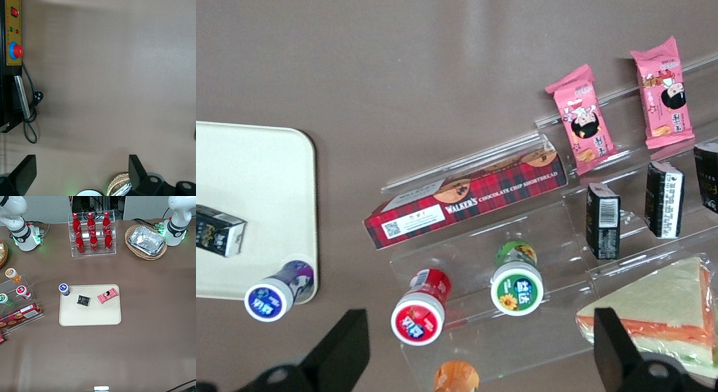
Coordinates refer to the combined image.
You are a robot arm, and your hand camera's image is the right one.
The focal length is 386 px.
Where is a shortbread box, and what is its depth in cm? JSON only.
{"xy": [466, 198], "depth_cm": 43.9}
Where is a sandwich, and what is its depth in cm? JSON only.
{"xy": [666, 316], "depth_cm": 34.9}
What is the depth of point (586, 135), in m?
0.468
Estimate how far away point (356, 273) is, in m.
0.581
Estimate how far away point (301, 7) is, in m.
0.506
